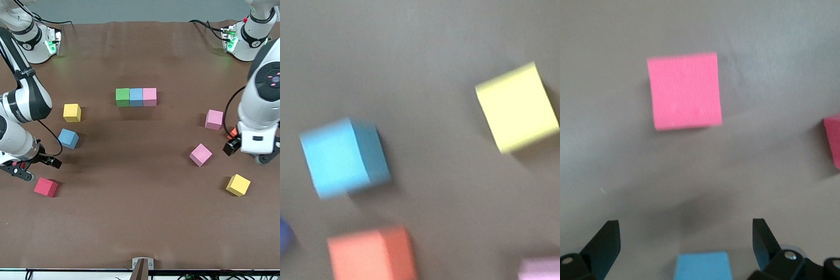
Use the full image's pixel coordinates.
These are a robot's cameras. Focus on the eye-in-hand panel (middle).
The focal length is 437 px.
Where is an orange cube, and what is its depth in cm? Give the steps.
Location: (371, 262)
Opposite edges: (333, 273), (415, 257)
Size in the image = sqrt((415 - 333)^2 + (273 - 257)^2) = 84 px
True size ≈ 9.0 cm
Distance = focal length * true size / size in the image = 437 * 9.0 / 84 = 46.8 cm
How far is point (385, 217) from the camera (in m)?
0.503
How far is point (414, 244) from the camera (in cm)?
49.8
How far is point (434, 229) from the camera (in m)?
0.492
